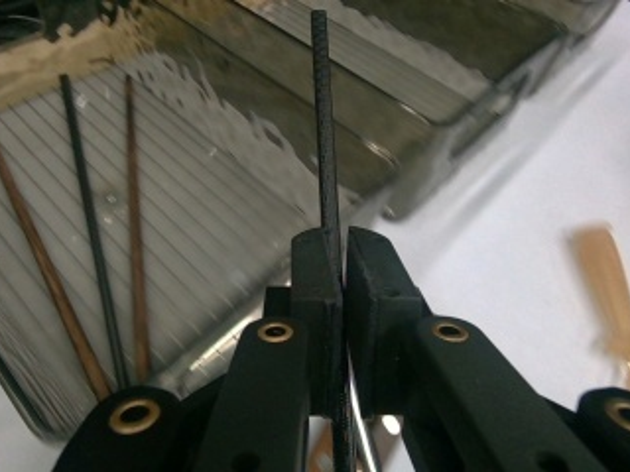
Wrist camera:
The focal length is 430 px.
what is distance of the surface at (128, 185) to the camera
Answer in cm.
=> It's roughly 24.9 centimetres from the lens.
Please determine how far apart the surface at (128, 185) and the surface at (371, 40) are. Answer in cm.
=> They're about 24.8 centimetres apart.
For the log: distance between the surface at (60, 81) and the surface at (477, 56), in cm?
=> roughly 30.2 centimetres
